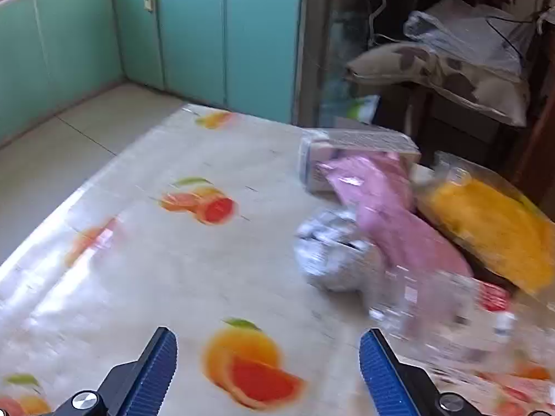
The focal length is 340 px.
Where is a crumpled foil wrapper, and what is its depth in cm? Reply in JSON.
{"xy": [337, 257], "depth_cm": 22.5}
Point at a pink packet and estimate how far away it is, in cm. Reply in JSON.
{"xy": [383, 210], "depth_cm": 24.9}
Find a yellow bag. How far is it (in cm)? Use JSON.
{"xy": [494, 226], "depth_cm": 22.5}
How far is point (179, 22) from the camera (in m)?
1.148
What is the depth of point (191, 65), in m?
1.275
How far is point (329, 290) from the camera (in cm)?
25.8
